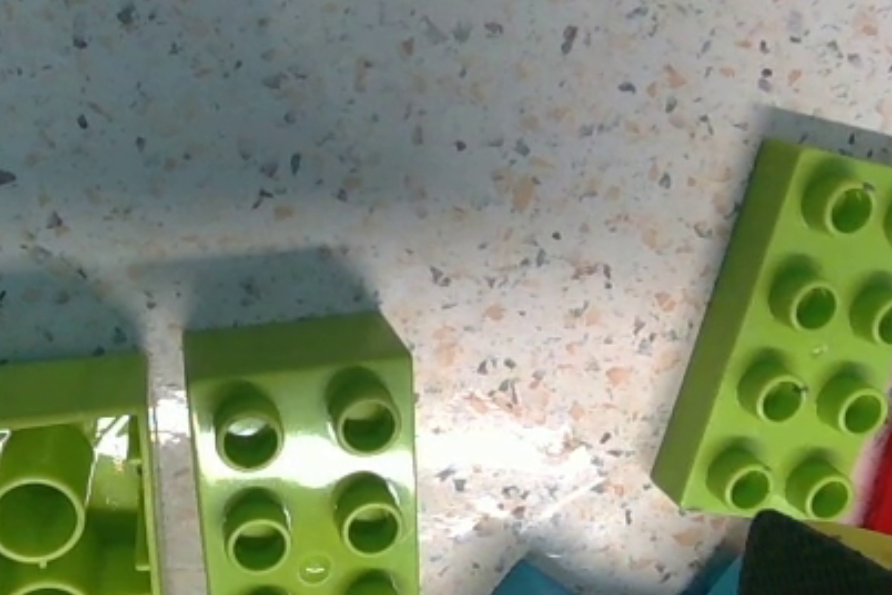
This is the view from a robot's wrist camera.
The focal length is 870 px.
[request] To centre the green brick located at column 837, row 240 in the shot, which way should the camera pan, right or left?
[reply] Right.
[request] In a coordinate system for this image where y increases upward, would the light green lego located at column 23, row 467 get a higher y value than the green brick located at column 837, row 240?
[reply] No.
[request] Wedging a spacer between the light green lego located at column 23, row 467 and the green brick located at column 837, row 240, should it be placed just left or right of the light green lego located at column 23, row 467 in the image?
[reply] Right.
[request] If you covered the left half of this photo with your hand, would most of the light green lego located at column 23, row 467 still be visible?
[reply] No.
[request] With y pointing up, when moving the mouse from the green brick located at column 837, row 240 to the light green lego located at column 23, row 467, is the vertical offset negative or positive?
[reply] Negative.
